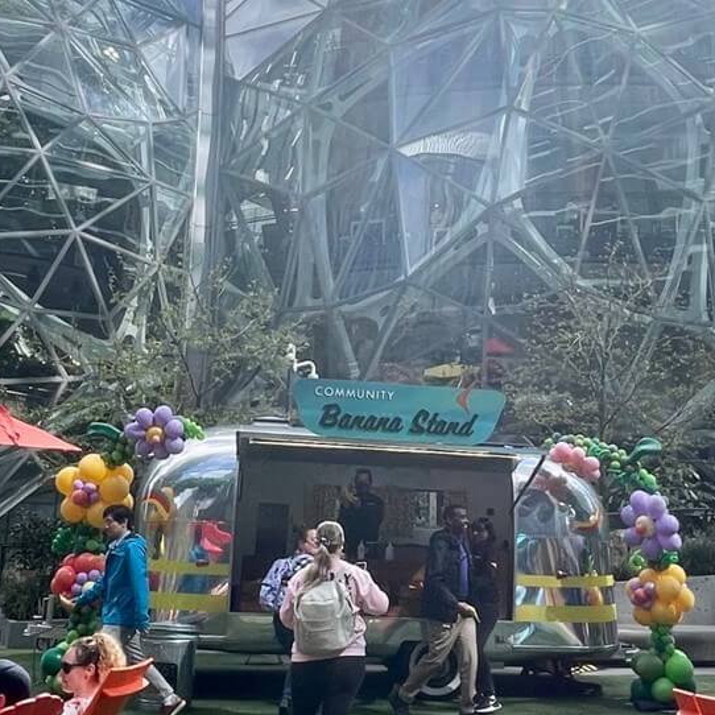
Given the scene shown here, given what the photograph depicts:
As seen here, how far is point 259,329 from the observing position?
2311cm

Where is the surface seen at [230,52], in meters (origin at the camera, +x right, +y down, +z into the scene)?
(-2.85, -6.85, 28.58)

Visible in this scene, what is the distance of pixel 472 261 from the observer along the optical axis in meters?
23.3

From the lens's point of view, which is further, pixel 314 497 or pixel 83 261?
pixel 83 261

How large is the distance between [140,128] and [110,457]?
17544 mm

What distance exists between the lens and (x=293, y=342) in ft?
76.9

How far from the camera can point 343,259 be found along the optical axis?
24759 millimetres

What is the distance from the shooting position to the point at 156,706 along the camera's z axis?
10.5 metres

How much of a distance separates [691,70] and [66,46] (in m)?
13.4

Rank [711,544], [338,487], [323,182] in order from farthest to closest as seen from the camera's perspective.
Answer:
[323,182] > [711,544] > [338,487]

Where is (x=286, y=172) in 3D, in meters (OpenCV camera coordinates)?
(-1.46, -3.86, 26.39)

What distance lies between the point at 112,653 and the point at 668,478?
16.1m

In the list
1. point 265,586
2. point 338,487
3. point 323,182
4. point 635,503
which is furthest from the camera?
point 323,182

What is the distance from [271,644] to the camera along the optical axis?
11.1 meters

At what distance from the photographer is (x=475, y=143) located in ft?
78.2

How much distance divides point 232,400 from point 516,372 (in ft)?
17.1

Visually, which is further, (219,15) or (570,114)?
(219,15)

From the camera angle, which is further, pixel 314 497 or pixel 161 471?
pixel 314 497

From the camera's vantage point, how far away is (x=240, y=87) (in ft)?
92.2

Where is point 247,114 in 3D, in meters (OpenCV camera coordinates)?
(-2.40, -5.32, 27.79)

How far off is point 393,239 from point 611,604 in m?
13.0

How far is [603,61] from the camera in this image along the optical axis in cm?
2440

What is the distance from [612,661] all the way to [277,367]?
10.00 metres
